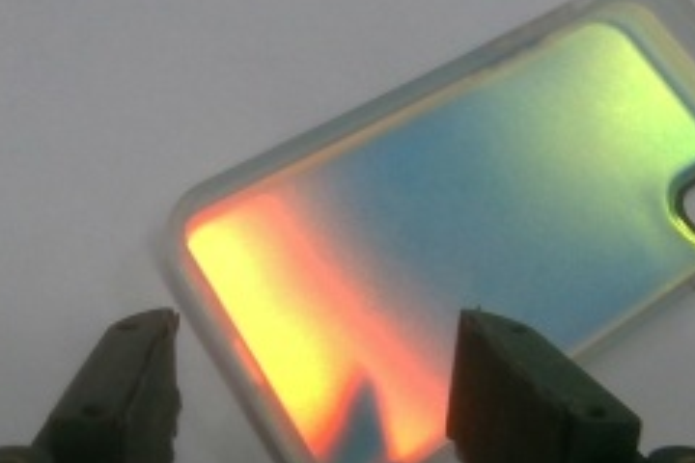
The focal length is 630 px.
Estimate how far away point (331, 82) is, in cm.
15.2
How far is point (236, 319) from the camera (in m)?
0.14
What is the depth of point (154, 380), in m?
0.09
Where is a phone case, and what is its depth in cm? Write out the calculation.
Position in the image: (493, 192)
Edge pixels: (405, 86), (582, 350)
Span in the image = sqrt((582 - 405)**2 + (350 - 86)**2) = 318 px
Real span ~ 7.5 cm
Distance from the camera = focal length * real span / span in the image = 630 * 7.5 / 318 = 14.9 cm
